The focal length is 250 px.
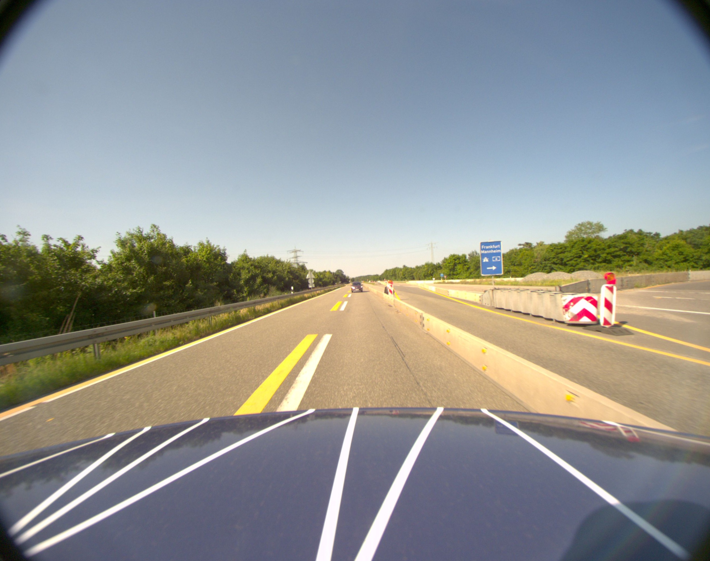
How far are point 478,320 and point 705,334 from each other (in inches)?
200

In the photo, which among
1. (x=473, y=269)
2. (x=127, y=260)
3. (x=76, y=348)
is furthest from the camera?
(x=473, y=269)

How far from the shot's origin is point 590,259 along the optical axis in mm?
49835

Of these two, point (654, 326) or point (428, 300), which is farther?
point (428, 300)

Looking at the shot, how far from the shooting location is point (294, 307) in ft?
55.2

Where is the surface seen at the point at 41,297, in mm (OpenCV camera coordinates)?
(-9676, 424, 7664)

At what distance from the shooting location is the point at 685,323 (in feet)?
22.7

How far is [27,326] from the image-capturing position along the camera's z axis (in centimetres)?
693

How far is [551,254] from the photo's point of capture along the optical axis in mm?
55265

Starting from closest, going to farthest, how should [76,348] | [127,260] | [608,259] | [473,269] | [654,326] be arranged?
[76,348], [654,326], [127,260], [608,259], [473,269]

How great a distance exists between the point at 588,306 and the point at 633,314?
12.2 feet

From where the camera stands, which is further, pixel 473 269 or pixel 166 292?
pixel 473 269

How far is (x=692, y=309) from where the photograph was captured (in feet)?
28.6

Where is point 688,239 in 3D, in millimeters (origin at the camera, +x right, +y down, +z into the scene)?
(67102, -8821, 50368)

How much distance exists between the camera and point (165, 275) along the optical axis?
43.2 feet

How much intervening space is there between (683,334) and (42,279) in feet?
58.7

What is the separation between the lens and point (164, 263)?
12.8 m

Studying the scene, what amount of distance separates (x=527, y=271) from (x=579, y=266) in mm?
10314

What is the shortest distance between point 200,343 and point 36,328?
4.63 metres

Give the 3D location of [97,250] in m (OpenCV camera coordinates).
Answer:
(-10.58, -1.34, 10.21)

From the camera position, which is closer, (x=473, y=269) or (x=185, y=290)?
(x=185, y=290)

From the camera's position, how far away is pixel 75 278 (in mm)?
8633

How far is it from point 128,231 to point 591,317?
1954 cm
